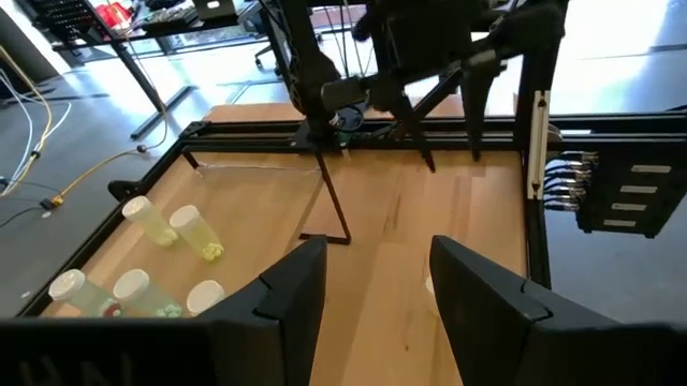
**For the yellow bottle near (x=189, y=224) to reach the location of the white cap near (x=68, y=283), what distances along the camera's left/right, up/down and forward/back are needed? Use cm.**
left: 9.4, down: 4.9, back: 2.5

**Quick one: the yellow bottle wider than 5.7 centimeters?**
no

